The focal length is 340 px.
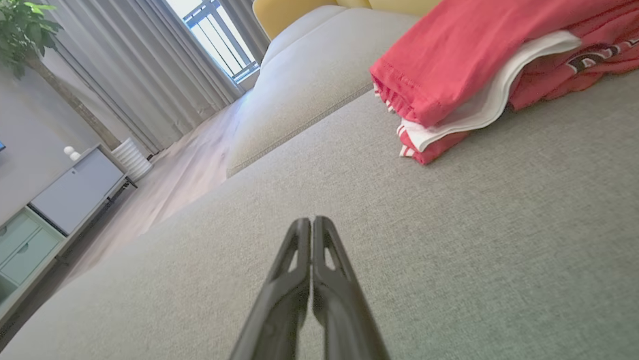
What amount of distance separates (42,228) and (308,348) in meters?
2.57

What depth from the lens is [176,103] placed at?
3820mm

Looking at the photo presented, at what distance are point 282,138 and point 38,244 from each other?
2173 millimetres

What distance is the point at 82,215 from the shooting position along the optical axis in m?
2.35

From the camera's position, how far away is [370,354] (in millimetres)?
59

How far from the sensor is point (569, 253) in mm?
157

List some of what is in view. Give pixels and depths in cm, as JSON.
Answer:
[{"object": "TV cabinet", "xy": [7, 248], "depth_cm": 178.9}]

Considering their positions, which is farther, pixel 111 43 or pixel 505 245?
pixel 111 43

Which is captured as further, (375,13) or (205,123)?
(205,123)

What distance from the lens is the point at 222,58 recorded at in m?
3.76

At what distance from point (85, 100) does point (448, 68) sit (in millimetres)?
4095

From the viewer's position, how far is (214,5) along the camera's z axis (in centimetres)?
351.1

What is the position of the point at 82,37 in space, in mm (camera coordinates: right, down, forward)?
(-2465, -1486, 3422)

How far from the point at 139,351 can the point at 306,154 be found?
249 millimetres

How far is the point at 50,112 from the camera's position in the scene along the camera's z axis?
2.99 m

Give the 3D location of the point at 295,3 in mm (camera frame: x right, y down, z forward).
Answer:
(-179, -1323, 2589)

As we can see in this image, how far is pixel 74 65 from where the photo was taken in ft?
11.59

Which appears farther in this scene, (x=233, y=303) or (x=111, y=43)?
(x=111, y=43)
